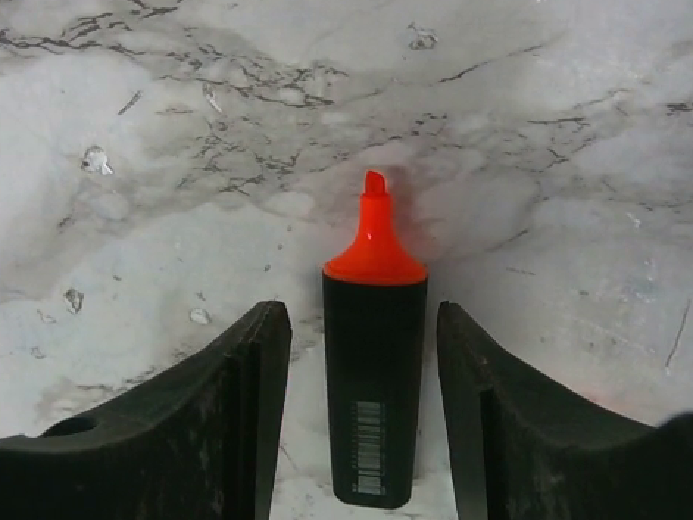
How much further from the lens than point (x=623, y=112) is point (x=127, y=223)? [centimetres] 3.7 centimeters
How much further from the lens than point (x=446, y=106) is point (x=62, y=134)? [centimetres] 2.4 centimeters
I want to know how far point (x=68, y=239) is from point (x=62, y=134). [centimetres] 3.1 centimeters
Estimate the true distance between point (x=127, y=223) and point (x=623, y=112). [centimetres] 14.0 centimeters
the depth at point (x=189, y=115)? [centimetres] 15.9 centimeters
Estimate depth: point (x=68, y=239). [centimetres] 17.9 centimeters
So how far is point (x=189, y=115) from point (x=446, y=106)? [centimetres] 7.0 centimeters
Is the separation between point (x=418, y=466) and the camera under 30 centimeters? yes
